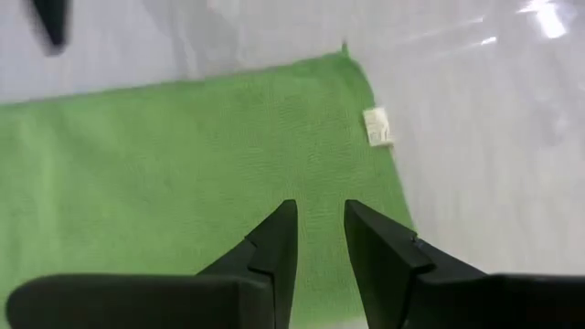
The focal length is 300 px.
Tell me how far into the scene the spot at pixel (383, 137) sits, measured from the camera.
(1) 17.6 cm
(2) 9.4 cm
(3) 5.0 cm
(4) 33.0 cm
1
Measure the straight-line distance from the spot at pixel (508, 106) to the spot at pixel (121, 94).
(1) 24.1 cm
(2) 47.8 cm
1
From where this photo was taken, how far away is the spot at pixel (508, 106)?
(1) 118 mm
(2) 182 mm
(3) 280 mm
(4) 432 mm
2
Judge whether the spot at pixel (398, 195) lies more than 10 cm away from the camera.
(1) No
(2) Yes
2
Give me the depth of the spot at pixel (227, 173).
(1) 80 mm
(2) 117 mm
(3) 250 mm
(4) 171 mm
4
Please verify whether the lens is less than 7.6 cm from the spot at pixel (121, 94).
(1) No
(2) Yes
1
